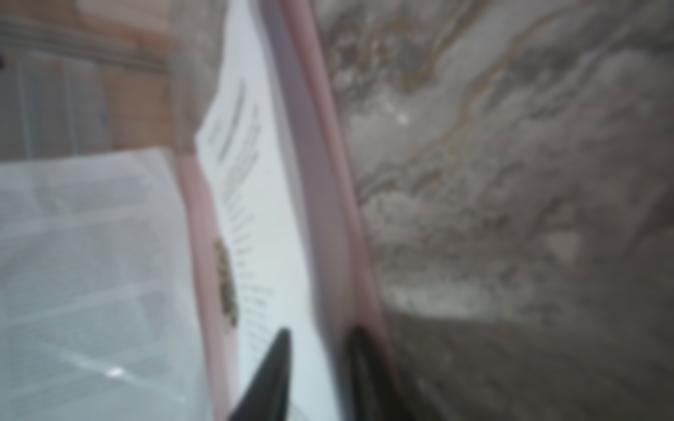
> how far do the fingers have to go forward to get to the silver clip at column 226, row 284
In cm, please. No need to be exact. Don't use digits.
Twelve centimetres
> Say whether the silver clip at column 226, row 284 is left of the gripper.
Yes
